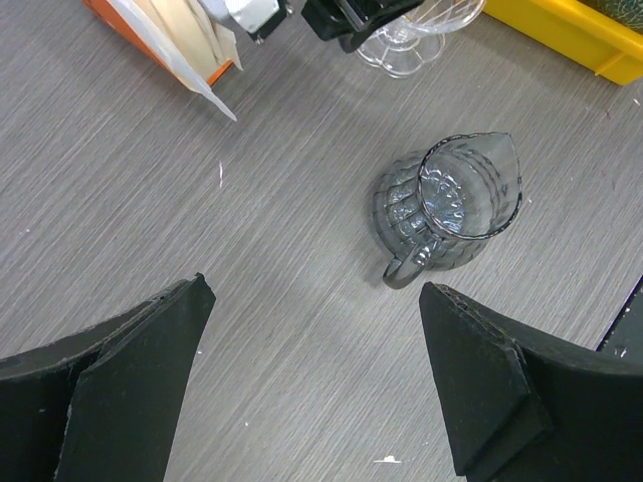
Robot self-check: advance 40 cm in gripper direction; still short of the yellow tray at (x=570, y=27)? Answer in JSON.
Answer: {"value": false}
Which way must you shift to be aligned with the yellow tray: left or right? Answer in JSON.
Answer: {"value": "right"}
